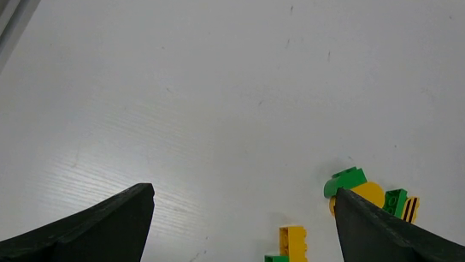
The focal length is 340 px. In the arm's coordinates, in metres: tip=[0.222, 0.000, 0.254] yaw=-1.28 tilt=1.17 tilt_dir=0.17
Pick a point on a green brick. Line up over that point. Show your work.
Green brick: at (395, 198)
Where the gripper would land: (190, 227)
Error right in the image ≈ 0.257 m
Error up in the image ≈ 0.041 m
Image right, in the arm's axes = (cos(yaw), sin(yaw)) = (cos(-1.28), sin(-1.28)) = (0.287, -0.958)
Image up, in the arm's axes = (-sin(yaw), cos(yaw)) = (0.958, 0.287)
Move = error right · image right + error up · image up = 0.257 · (0.287, -0.958) + 0.041 · (0.958, 0.287) = (0.113, -0.234) m
New position = tip + move = (0.222, 0.000) + (0.113, -0.234) = (0.335, -0.234) m
Length of the move = √(0.113² + (-0.234)²) = 0.260 m
Lined up before moving (within 0.02 m)? 0.260 ≥ 0.02, so no
